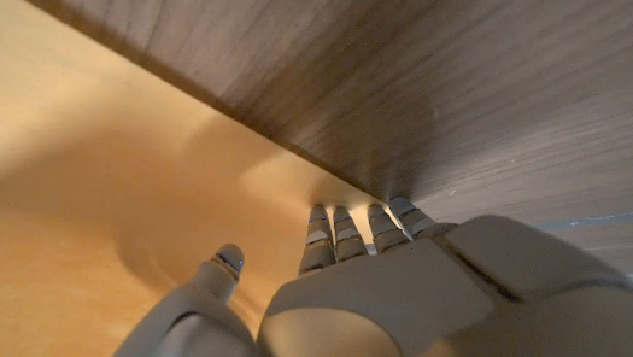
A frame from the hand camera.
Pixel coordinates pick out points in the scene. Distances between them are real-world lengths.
Input: Distance between the spot at pixel (191,34) and the spot at pixel (76,9) please
Round it.
Output: 3 cm.
Input: Compute the depth of the spot at pixel (453,7) in camera coordinates. Round it.
Output: 8 cm.
Input: Which of these two is further from the camera: the spot at pixel (490,162), the spot at pixel (76,9)?
Output: The spot at pixel (490,162).
Input: Can you tell how far the spot at pixel (54,145) is from the camera? Round it.
Output: 10 cm.
Input: What's the distance to the spot at pixel (191,34) from the camera position? Round it.
Output: 9 cm.
Input: Range to the spot at pixel (446,53)? Round it.
Output: 9 cm.
Input: Could you work out the distance between the spot at pixel (446,53) and the spot at pixel (393,152)? Round it.
Output: 6 cm.
Input: Determine the distance from the spot at pixel (54,145) to the spot at pixel (453,7). Round it.
Output: 14 cm.
